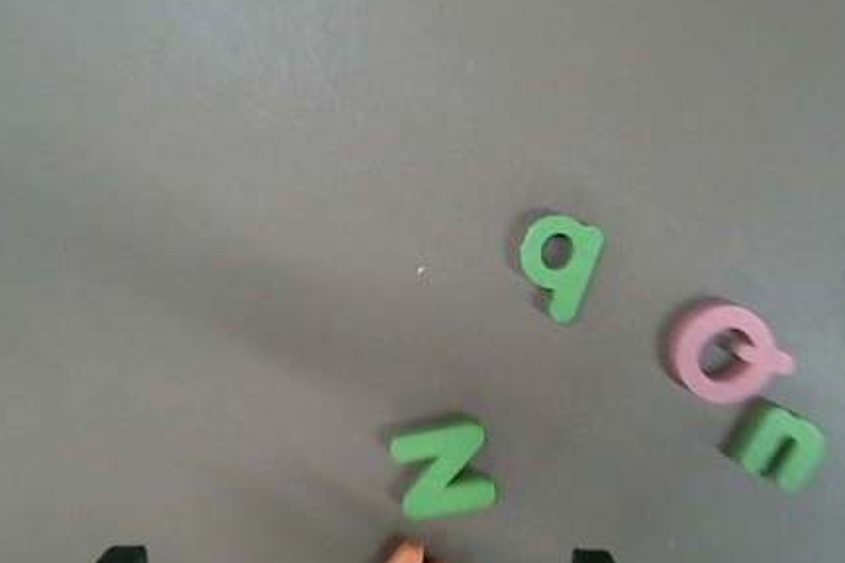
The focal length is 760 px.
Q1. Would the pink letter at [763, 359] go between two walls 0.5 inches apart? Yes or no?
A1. no

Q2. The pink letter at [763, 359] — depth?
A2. It's about 24.8 centimeters away.

